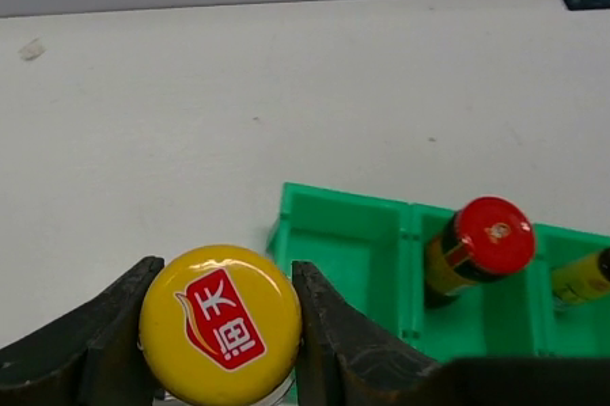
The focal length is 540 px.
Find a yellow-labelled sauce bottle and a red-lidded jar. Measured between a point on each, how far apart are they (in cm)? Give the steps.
Yellow-labelled sauce bottle: pixel (220, 314), depth ≈ 10.2 cm
Red-lidded jar: pixel (485, 245), depth ≈ 41.8 cm
Gap across the image ≈ 19.3 cm
Depth gap = 41.8 - 10.2 = 31.6 cm
Straight-line distance = √(gap across the image² + depth gap²) = √(19.3² + 31.6²) = 37.0 cm
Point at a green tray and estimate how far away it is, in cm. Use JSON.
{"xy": [364, 242], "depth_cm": 55.4}
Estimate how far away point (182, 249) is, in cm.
53.0
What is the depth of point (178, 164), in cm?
56.6
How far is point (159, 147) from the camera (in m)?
0.57
